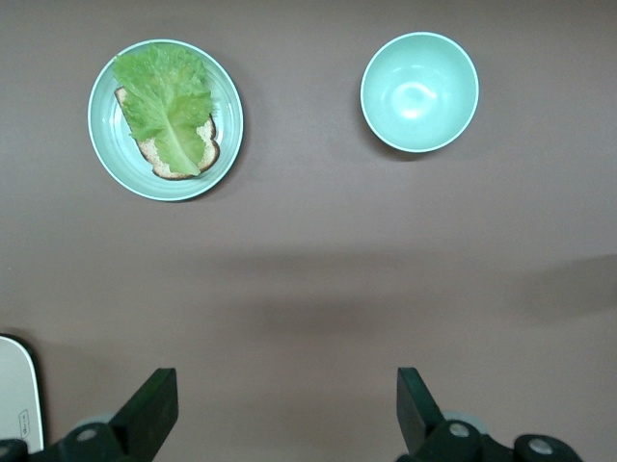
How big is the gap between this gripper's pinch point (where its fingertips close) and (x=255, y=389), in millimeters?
413

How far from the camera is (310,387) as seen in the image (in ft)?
1.752

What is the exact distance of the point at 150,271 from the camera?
52.1cm

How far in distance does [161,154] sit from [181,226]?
0.101 meters

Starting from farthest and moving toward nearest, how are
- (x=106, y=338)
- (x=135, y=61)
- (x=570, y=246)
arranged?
(x=106, y=338), (x=570, y=246), (x=135, y=61)

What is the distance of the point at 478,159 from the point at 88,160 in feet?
1.710

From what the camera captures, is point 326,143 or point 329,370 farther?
point 329,370

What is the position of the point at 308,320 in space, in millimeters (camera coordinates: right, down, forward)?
(-5, 118, 521)

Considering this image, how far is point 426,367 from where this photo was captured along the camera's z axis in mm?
524

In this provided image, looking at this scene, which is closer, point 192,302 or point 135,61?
point 135,61

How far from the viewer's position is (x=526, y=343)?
51.4cm

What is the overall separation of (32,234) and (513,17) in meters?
0.700

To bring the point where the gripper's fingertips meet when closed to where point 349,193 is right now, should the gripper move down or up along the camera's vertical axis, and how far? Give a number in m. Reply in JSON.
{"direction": "up", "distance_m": 0.117}

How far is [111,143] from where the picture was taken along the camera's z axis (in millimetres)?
485

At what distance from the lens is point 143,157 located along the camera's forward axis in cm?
48.6

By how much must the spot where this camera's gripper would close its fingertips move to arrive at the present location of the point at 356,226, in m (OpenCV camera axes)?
(0.070, -0.074, 0.338)

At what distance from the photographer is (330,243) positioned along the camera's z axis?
0.506 m

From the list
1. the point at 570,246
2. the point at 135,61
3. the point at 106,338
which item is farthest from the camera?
the point at 106,338

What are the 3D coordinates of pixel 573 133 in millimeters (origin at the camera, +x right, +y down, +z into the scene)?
(336, -131, 476)

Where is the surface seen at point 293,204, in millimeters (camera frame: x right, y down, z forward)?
(-24, -41, 501)

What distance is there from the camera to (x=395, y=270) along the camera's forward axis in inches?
19.98

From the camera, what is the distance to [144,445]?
121 millimetres

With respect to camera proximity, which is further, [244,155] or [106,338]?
[106,338]

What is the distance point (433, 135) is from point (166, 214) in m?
0.364

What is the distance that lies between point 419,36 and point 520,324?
398 mm

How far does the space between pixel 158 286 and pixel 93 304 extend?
0.101 m

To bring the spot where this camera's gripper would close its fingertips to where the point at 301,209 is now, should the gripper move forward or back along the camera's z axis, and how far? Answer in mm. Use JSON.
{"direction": "forward", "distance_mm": 337}
